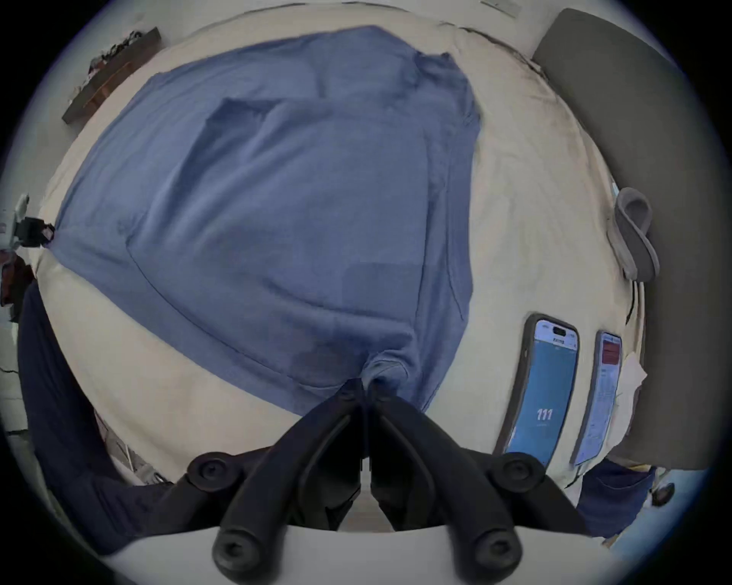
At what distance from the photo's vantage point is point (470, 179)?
0.147m

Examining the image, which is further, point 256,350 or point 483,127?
point 483,127

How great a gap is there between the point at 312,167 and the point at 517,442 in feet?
0.892

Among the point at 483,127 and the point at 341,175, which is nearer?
the point at 341,175

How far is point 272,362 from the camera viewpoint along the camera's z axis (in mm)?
125

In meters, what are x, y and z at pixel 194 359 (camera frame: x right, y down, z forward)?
(-0.125, 0.049, 0.122)

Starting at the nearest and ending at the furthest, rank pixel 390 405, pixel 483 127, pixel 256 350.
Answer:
pixel 390 405
pixel 256 350
pixel 483 127

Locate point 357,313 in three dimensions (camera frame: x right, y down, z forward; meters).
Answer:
(-0.005, 0.012, 0.129)

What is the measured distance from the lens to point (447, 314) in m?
0.134

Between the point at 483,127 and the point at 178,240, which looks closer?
the point at 178,240

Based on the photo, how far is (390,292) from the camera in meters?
0.131

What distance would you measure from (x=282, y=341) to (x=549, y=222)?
0.249m

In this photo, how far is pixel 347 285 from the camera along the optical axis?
5.20 inches

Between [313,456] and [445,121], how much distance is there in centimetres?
24.2

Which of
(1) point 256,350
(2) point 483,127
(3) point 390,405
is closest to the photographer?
(3) point 390,405

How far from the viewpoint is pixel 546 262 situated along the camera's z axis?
147 millimetres

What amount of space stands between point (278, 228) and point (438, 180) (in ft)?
0.393

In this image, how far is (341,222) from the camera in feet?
0.443

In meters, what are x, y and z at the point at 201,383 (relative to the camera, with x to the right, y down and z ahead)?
(-0.118, 0.065, 0.118)

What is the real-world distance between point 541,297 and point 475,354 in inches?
3.24

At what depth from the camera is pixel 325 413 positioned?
75 millimetres

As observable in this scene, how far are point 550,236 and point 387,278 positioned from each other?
16.7 cm

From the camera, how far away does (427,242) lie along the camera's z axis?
0.450 ft
